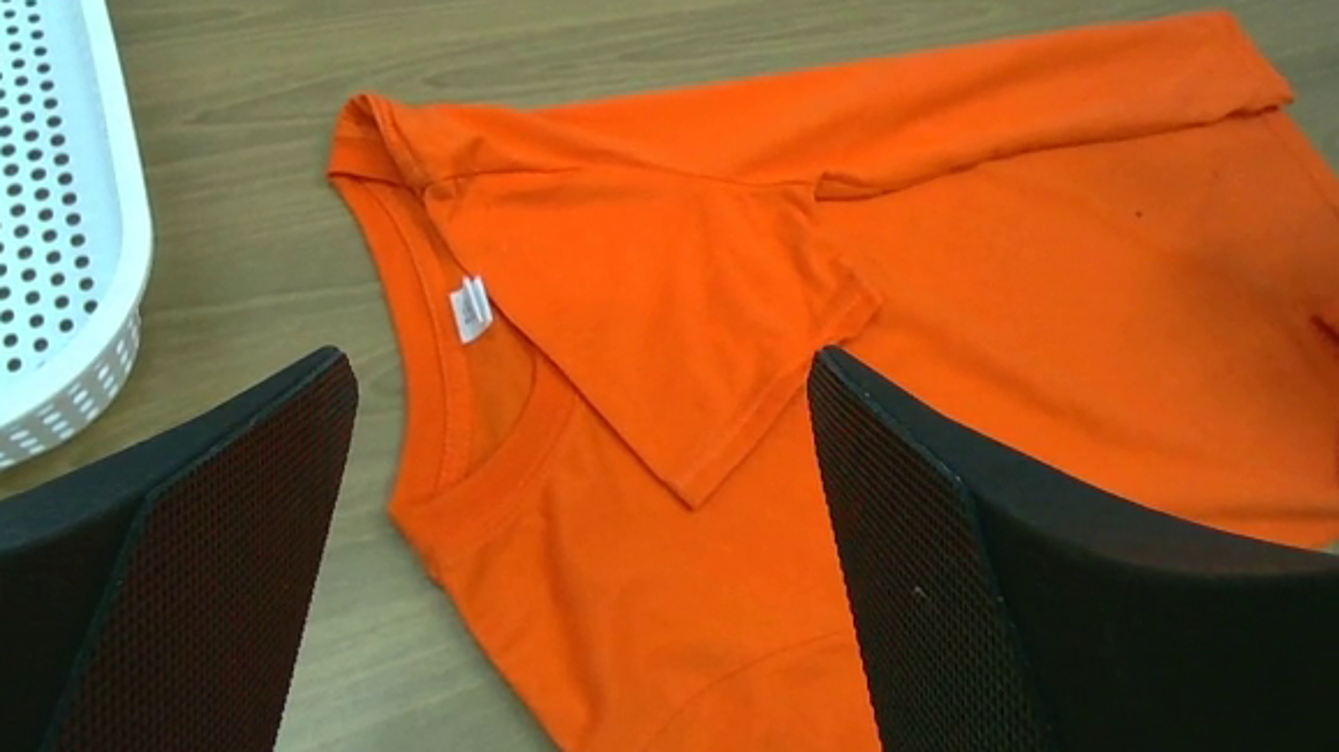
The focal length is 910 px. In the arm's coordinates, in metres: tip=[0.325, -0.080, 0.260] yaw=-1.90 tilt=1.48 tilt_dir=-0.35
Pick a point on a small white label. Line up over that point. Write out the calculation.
Small white label: pixel (472, 301)
Spot straight below the gripper: (495, 645)
Error right in the picture ≈ -0.020 m
Error up in the picture ≈ 0.146 m
Picture right, in the arm's axes = (cos(yaw), sin(yaw)) = (cos(-1.90), sin(-1.90)) = (-0.323, -0.946)
Picture up, in the arm's axes = (-sin(yaw), cos(yaw)) = (0.946, -0.323)
Move = error right × picture right + error up × picture up = -0.020 × (-0.323, -0.946) + 0.146 × (0.946, -0.323) = (0.145, -0.028) m
Target = tip + move = (0.325, -0.080) + (0.145, -0.028) = (0.470, -0.108) m
Length of the move = √(0.145² + (-0.028)²) = 0.148 m
Already lined up (within 0.02 m)? 0.148 ≥ 0.02, so no
